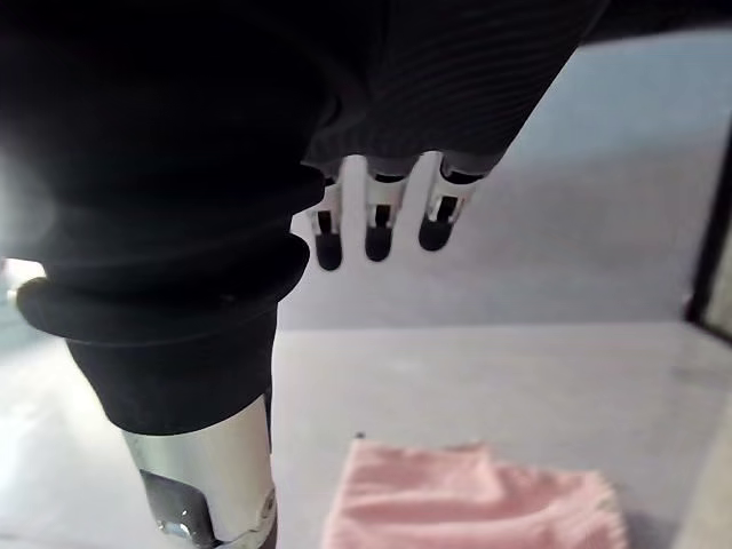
The nearer to the camera, of the surface at column 685, row 494 and the surface at column 253, row 351, is the surface at column 253, row 351.
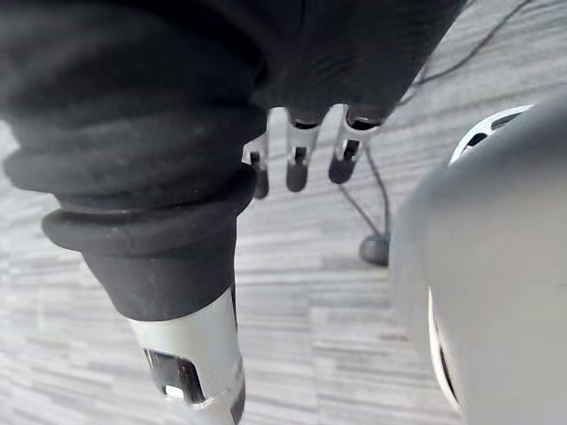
The nearer to the camera, of the surface at column 50, row 214 and the surface at column 455, row 325, is the surface at column 50, row 214.
